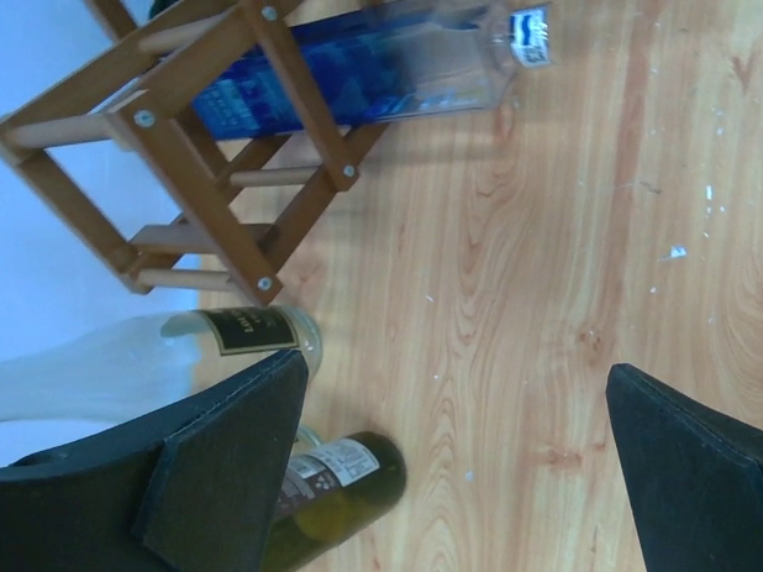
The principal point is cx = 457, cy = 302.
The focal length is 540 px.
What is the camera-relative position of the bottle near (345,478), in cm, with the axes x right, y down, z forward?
(-8.3, 13.0, 39.1)
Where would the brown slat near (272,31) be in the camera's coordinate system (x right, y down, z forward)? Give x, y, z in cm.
(-10.6, -15.4, 30.1)
